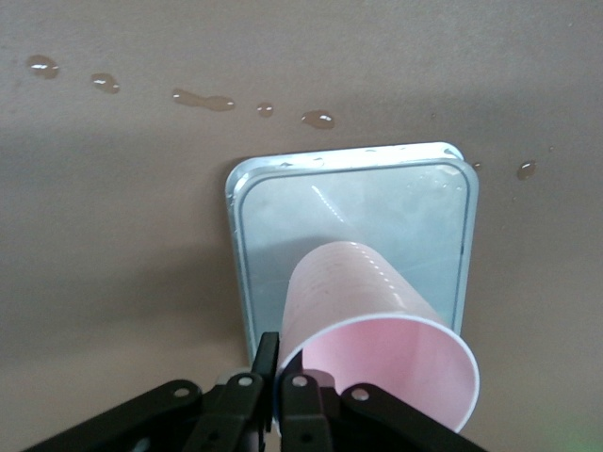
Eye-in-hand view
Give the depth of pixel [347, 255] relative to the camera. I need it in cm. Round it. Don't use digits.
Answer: eighteen centimetres
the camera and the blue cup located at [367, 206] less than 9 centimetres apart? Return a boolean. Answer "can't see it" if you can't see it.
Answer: can't see it
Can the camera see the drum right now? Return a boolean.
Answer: false
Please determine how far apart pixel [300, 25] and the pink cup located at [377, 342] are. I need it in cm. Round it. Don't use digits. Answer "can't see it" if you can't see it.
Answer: eighteen centimetres
